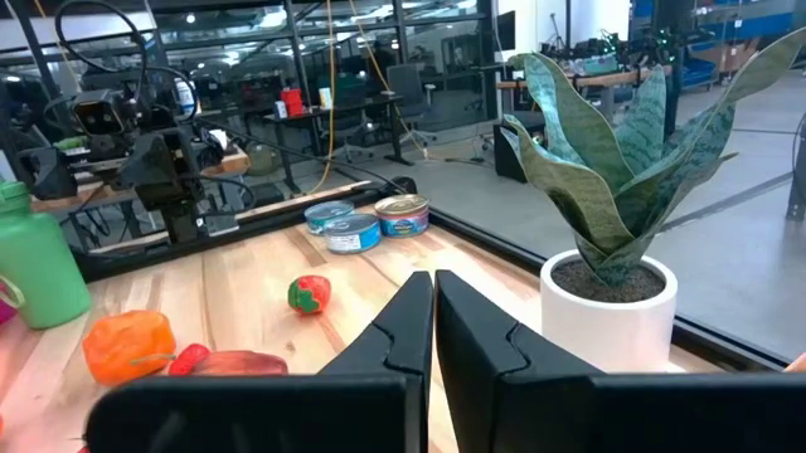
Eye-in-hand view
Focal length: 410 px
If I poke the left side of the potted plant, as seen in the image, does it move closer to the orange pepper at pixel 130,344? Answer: No
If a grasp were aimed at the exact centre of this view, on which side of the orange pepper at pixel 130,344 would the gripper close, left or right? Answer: Right
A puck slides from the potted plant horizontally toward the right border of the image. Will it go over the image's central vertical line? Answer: No
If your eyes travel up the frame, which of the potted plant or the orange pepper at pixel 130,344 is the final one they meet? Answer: The potted plant
